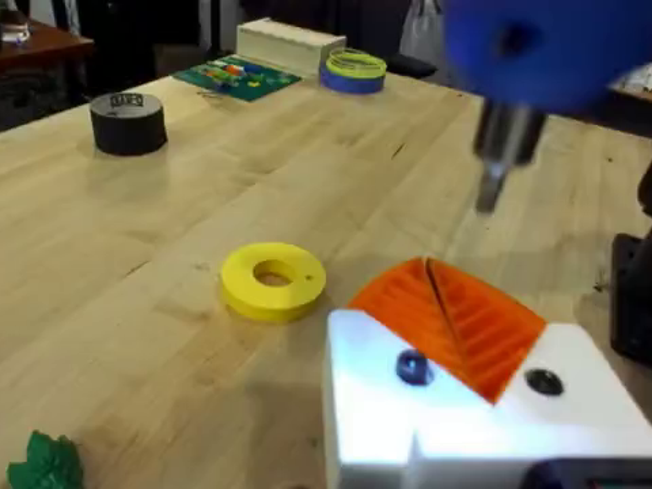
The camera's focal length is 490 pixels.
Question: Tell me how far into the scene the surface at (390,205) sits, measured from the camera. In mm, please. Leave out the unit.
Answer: 570

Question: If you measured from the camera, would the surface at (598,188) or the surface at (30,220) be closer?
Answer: surface at (30,220)

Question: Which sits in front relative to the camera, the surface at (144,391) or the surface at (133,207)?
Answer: surface at (144,391)

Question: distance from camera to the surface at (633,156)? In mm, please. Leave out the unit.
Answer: 787

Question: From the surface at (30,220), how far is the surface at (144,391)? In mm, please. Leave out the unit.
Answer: 244

